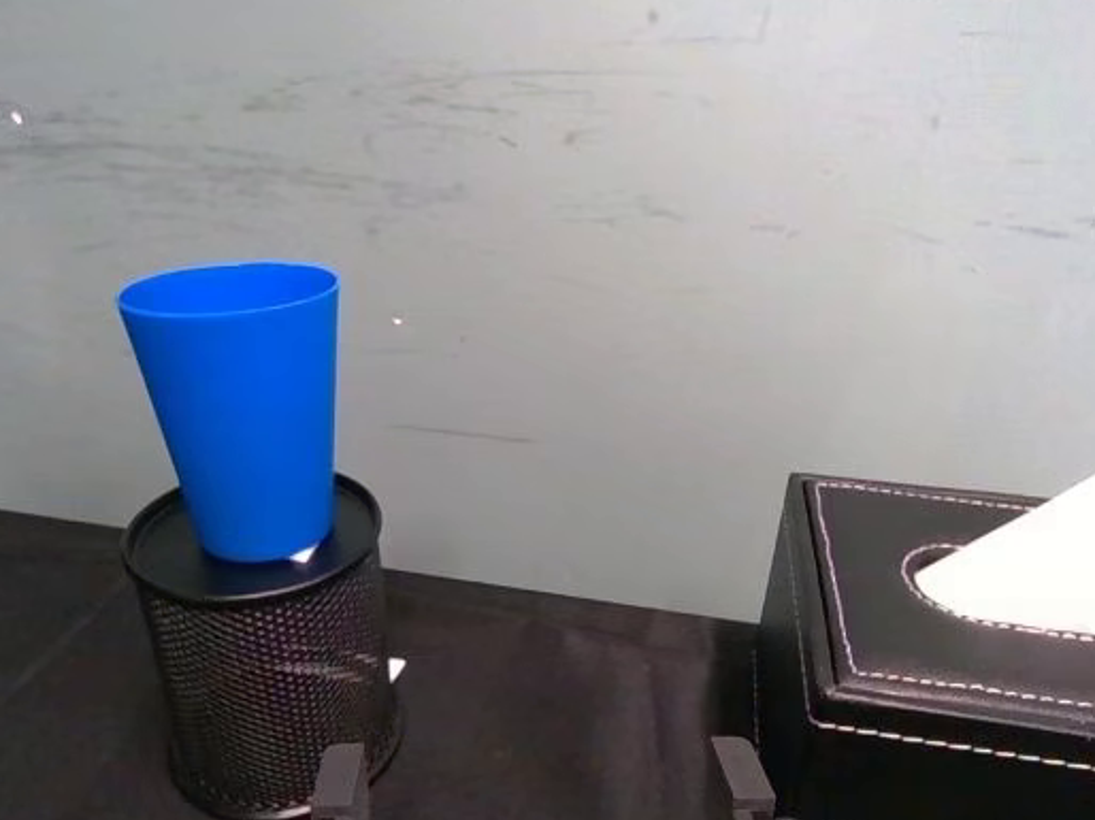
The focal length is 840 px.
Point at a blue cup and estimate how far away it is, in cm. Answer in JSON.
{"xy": [233, 341], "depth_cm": 21.8}
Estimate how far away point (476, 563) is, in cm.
75.1
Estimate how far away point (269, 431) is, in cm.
23.5
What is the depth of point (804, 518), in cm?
29.4
